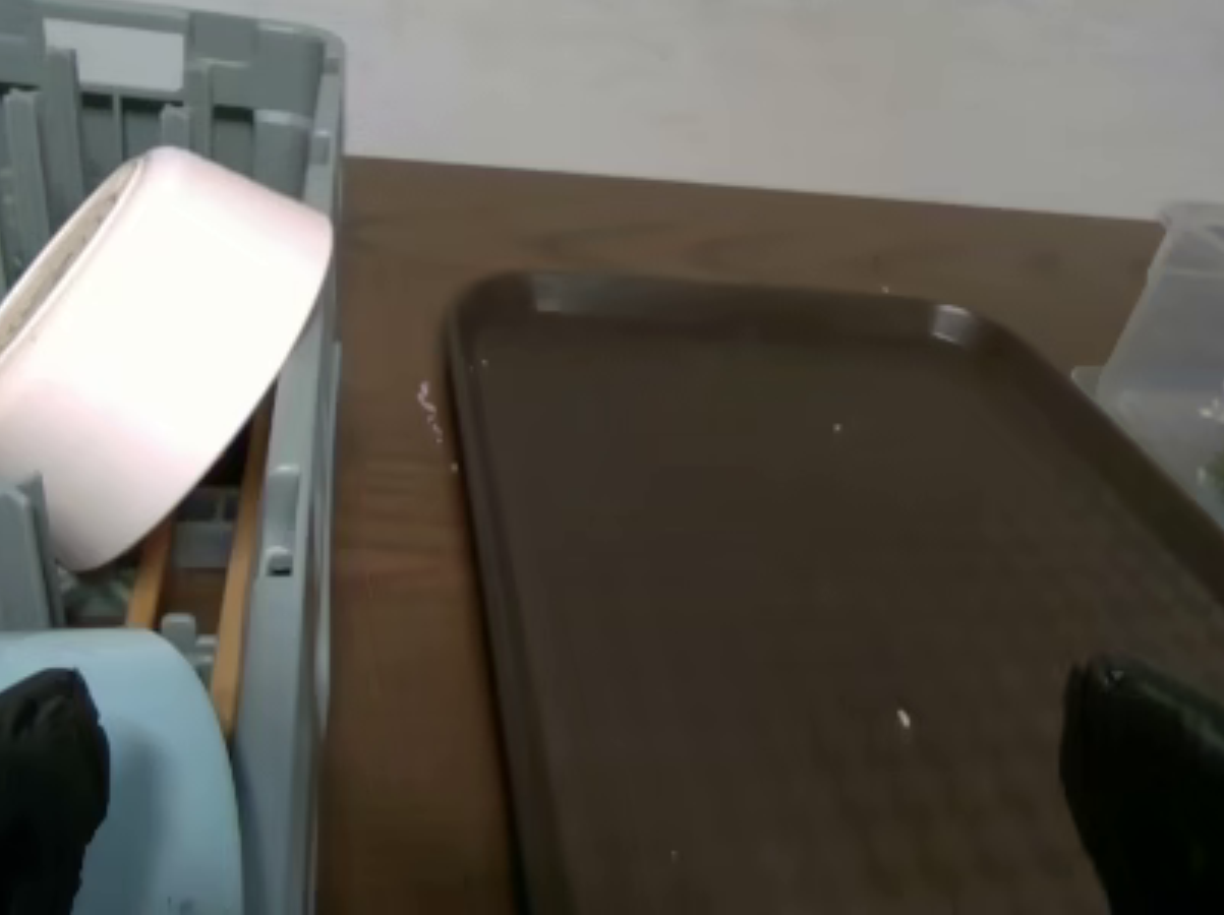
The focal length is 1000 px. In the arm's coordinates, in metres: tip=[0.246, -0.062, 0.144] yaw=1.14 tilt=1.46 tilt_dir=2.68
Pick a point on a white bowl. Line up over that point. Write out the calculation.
White bowl: at (135, 352)
Spot straight below the gripper: below the image
Offset right in the image ≈ -0.090 m
Offset up in the image ≈ 0.135 m
Image right, in the arm's axes = (cos(yaw), sin(yaw)) = (cos(1.14), sin(1.14)) = (0.418, 0.909)
Image up, in the arm's axes = (-sin(yaw), cos(yaw)) = (-0.909, 0.418)
Move = offset right * image right + offset up * image up = -0.090 * (0.418, 0.909) + 0.135 * (-0.909, 0.418) = (-0.160, -0.025) m
Goal = tip + move = (0.246, -0.062) + (-0.160, -0.025) = (0.086, -0.087) m
Length of the move = sqrt((-0.160)^2 + (-0.025)^2) = 0.162 m
Already lined up (within 0.02 m)? 0.162 >= 0.02, so no
